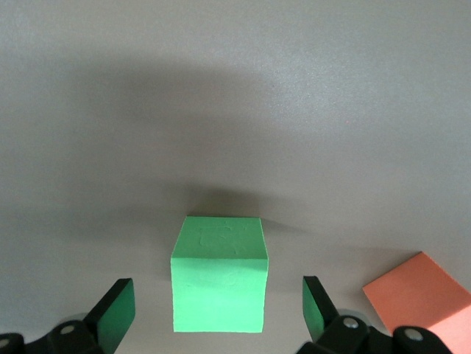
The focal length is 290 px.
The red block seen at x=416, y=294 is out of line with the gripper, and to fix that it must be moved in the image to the left.
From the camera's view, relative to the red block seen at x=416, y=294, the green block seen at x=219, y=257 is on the left.
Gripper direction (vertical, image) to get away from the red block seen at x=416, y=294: up.
